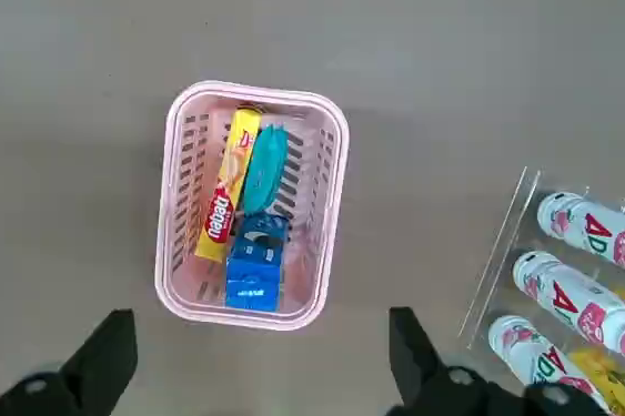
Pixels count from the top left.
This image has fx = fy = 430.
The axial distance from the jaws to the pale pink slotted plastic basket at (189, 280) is 0.38m.
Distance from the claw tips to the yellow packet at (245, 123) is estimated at 0.38m.
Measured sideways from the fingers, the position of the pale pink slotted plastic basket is 0.12m to the left.
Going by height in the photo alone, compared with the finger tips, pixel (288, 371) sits lower.
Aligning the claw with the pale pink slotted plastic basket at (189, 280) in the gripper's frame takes 0.12m to the left and 0.14m down.
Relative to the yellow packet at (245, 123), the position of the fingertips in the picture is lower.
